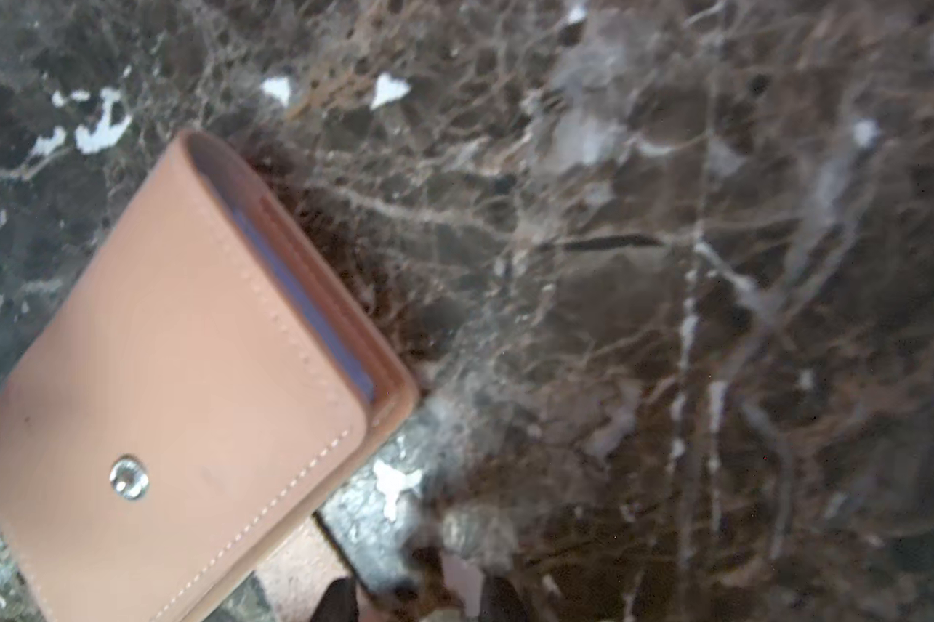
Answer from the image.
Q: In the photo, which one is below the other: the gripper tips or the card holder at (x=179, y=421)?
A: the gripper tips
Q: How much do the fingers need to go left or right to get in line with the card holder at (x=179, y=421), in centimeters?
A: left: 4.5 cm
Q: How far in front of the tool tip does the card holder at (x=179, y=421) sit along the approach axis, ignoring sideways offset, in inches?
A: 0.7 in
